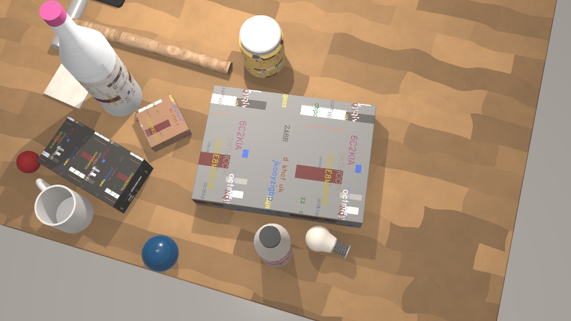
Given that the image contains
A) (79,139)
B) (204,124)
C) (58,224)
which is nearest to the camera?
(58,224)

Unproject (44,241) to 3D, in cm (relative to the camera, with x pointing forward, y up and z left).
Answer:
(188.9, -27.1, 80.9)

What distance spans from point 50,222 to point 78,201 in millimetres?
66

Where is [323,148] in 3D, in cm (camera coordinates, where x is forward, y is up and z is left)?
(94.4, 2.0, -6.4)

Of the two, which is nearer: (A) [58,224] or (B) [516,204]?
(A) [58,224]

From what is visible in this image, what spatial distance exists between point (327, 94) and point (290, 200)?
225mm

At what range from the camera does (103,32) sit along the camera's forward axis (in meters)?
1.05

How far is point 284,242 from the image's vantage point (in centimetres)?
81.6

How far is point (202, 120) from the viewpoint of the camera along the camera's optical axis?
3.348ft

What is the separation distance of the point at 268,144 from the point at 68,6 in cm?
50.4

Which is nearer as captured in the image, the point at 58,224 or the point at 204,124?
the point at 58,224

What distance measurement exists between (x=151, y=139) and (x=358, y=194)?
1.216 ft

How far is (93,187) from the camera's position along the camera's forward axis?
3.054ft

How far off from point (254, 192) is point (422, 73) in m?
0.38

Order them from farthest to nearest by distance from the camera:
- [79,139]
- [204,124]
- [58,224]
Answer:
[204,124] > [79,139] > [58,224]

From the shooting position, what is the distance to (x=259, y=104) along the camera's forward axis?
97.0 cm

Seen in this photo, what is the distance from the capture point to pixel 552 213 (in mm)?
1852

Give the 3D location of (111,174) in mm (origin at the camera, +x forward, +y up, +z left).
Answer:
(936, -23, 289)

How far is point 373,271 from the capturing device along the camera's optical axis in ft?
3.07

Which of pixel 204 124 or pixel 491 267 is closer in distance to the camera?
pixel 491 267

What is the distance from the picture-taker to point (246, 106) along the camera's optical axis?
970mm

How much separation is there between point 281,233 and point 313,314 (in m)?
0.19

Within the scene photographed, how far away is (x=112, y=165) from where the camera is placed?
94.0 centimetres
